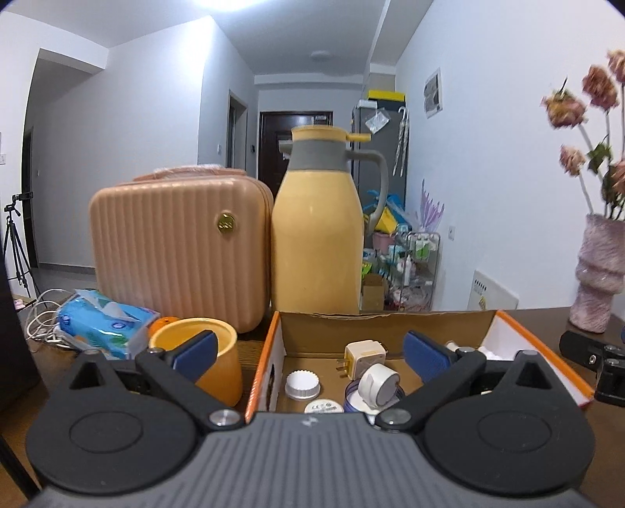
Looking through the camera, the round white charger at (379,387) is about 10.3 inches away.
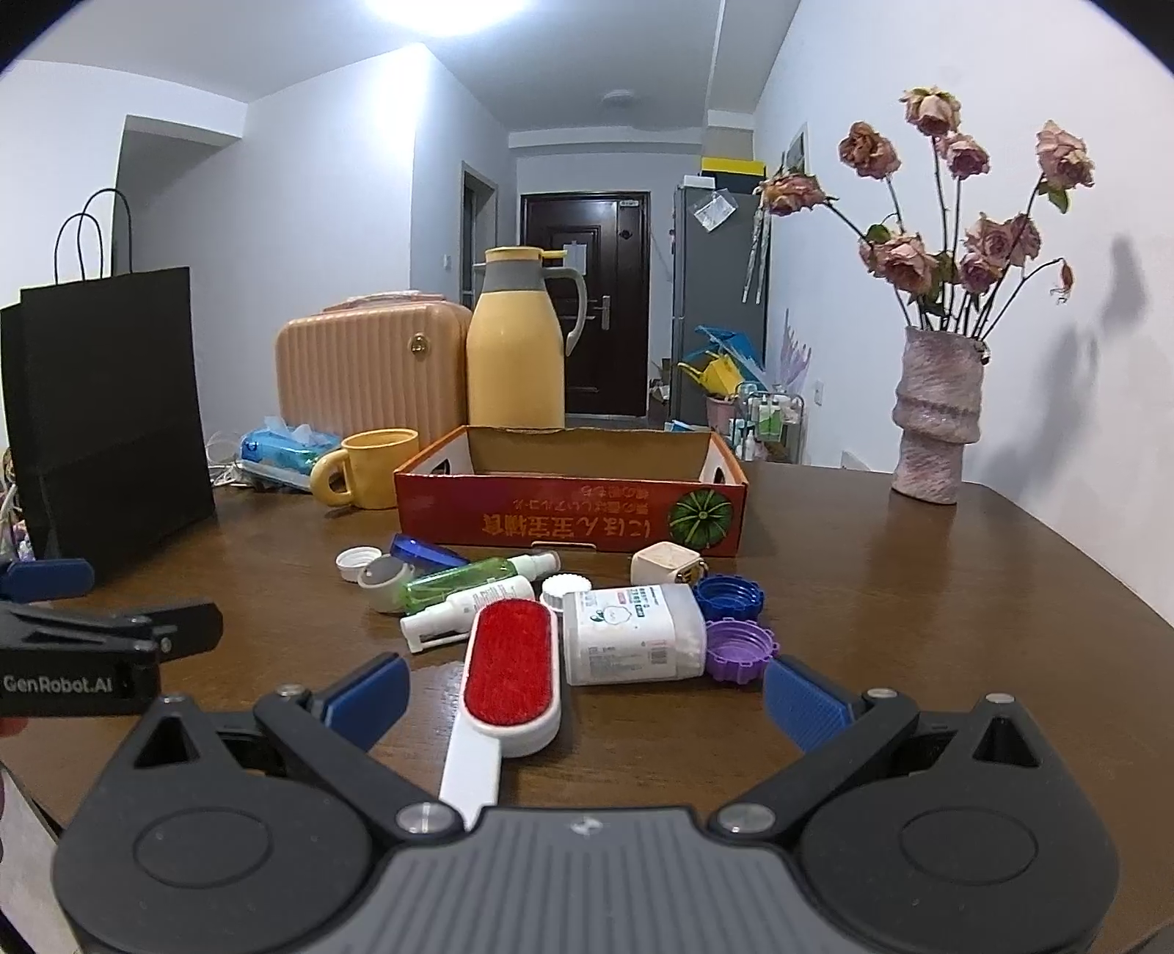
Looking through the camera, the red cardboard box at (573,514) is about 19.2 inches away.
